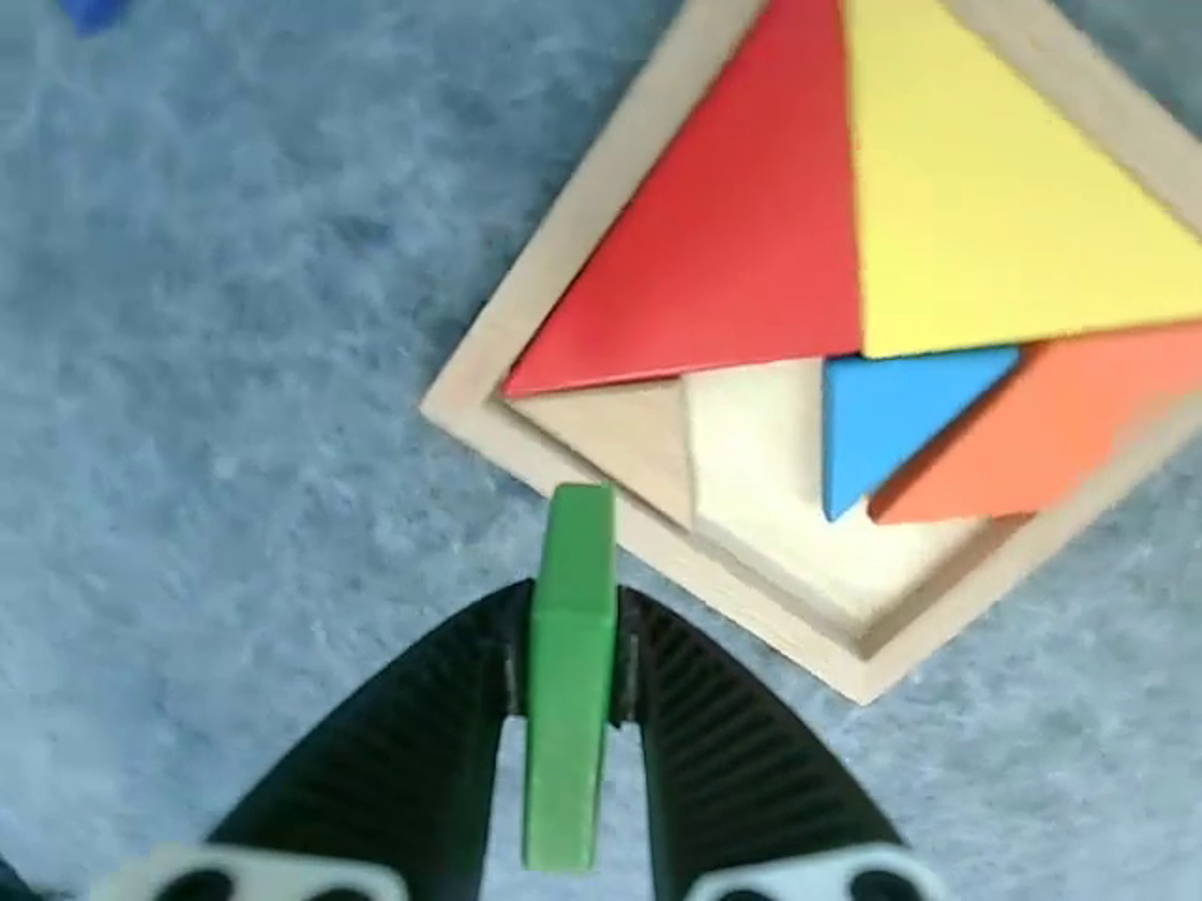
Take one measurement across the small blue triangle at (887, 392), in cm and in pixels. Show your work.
True size ≈ 2.2 cm
Opposite edges: (857, 357), (930, 441)
Apparent size = √((930 - 857)² + (441 - 357)²) = 111 px
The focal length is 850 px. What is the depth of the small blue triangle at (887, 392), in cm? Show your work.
Depth = focal length × true size / apparent size = 850 × 2.2 / 111 = 16.8 cm
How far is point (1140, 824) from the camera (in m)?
0.212
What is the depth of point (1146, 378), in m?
0.155
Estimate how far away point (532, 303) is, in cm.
15.6
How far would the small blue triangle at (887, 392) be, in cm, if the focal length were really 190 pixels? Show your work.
Depth = focal length × true size / apparent size = 190 × 2.2 / 111 = 3.8 cm
